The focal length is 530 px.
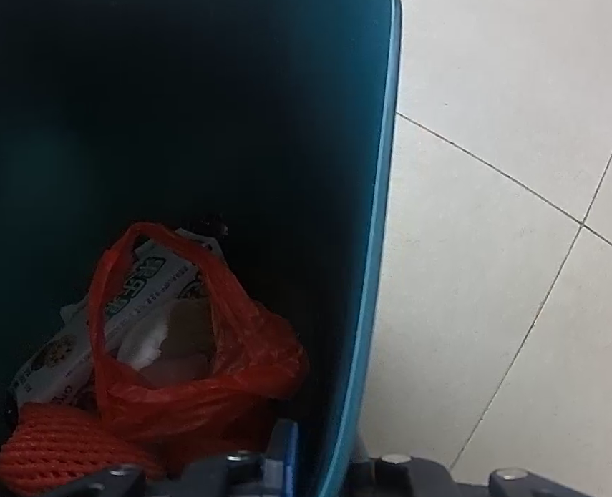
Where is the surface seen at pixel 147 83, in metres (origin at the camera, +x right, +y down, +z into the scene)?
(-0.066, -0.070, 0.211)

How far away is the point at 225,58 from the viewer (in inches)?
7.64

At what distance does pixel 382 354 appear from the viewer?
0.38 meters

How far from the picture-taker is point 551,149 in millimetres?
466

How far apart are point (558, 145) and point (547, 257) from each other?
4.96 inches

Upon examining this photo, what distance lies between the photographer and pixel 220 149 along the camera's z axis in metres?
0.24

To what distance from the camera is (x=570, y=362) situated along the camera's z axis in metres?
0.37

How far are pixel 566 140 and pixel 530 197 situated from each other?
8.8cm

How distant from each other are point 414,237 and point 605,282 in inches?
6.63

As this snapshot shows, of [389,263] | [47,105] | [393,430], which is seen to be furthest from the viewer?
[389,263]

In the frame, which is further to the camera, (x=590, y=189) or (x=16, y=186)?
(x=590, y=189)

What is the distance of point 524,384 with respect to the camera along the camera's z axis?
1.204ft

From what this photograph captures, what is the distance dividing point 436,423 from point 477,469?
0.147ft

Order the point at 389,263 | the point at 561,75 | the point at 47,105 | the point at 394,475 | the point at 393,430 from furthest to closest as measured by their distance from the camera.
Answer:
the point at 561,75 > the point at 389,263 > the point at 393,430 > the point at 47,105 > the point at 394,475

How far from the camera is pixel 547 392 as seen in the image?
1.192 ft

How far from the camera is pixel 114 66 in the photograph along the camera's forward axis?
20.2 centimetres

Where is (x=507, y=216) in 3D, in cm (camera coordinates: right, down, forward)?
(16.8, -3.0, 43.3)

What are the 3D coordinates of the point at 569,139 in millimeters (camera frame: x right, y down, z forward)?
(252, -111, 472)

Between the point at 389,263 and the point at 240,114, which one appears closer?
the point at 240,114

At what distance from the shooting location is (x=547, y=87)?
50.3 cm

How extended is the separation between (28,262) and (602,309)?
411 mm

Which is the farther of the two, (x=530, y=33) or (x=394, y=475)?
(x=530, y=33)

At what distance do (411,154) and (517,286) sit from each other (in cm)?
14.6
